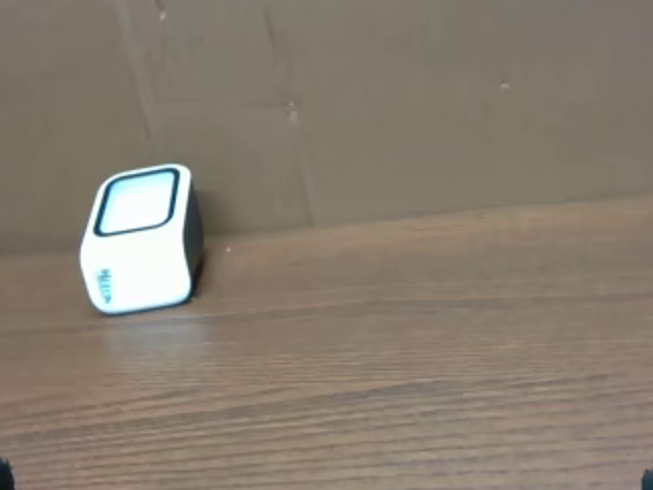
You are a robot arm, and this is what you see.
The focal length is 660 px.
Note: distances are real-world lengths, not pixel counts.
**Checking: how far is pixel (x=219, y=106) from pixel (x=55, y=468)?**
approximately 36cm

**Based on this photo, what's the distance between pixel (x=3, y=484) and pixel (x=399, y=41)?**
approximately 54cm

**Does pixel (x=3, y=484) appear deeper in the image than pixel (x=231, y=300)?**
no

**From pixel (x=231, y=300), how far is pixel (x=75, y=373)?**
approximately 13cm

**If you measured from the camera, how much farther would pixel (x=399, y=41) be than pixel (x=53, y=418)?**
approximately 13cm

